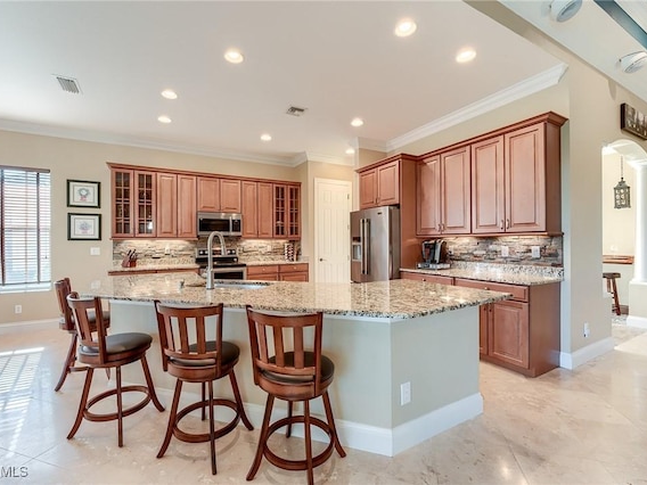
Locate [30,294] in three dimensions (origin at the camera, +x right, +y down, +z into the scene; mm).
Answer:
(-4232, 744, 4307)

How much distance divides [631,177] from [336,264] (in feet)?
17.5

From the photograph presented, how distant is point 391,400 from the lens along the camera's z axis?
1861 mm

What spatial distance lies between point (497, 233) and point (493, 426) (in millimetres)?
2015

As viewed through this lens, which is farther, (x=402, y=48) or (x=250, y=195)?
(x=250, y=195)

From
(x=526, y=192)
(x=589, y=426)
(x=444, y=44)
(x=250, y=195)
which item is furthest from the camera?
(x=250, y=195)

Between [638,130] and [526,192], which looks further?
[638,130]

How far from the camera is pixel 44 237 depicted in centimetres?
454

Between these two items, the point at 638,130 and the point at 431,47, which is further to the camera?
the point at 638,130

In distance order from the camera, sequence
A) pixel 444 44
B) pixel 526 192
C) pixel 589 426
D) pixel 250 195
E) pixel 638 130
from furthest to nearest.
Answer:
pixel 250 195, pixel 638 130, pixel 526 192, pixel 444 44, pixel 589 426

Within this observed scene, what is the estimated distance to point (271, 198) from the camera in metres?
5.92

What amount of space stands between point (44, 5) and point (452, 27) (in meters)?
3.00

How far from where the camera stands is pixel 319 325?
152 centimetres

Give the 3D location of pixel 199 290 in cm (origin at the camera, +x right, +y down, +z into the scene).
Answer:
(-98, 38, 241)

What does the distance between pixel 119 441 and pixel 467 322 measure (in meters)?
2.46

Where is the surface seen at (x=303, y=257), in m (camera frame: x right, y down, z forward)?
(-0.40, 0.29, 5.97)

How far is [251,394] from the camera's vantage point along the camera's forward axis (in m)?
2.19

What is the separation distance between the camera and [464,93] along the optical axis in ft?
11.7

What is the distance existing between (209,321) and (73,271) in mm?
3634

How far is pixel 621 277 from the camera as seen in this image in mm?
5355

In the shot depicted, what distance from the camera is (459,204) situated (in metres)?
3.85

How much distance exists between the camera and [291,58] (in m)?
2.81

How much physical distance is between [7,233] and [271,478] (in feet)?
17.2
